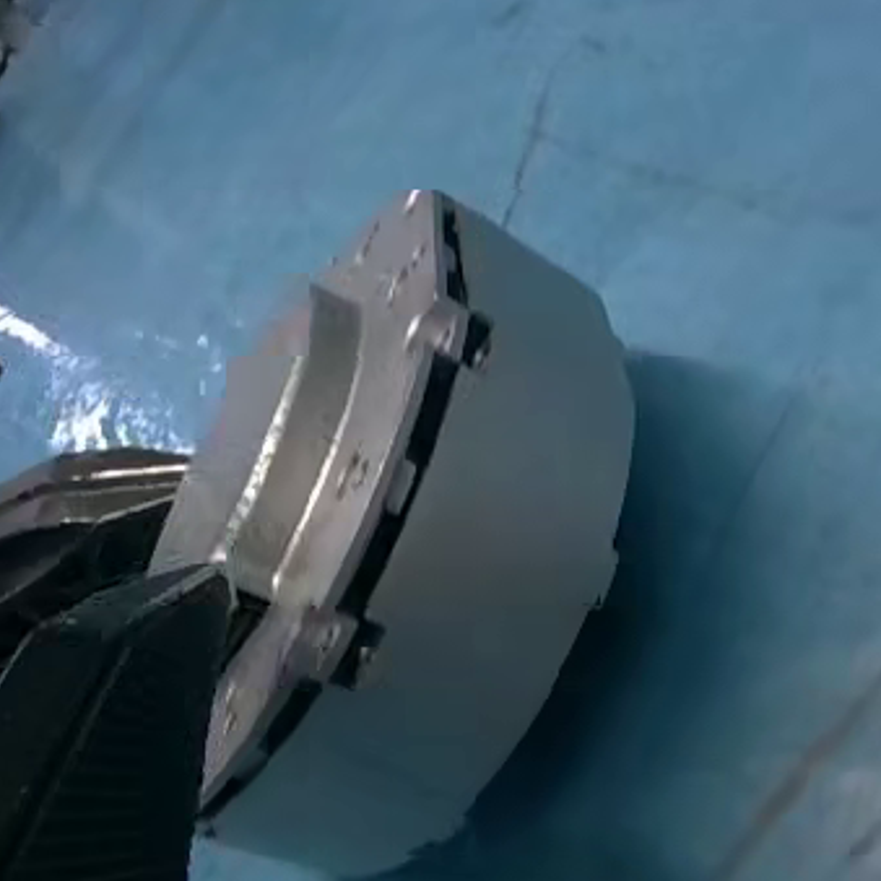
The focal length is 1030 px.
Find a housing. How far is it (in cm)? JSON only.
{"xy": [476, 557], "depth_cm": 11.8}
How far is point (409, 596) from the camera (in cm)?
11.5
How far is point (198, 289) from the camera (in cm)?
31.6
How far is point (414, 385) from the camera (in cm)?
11.2
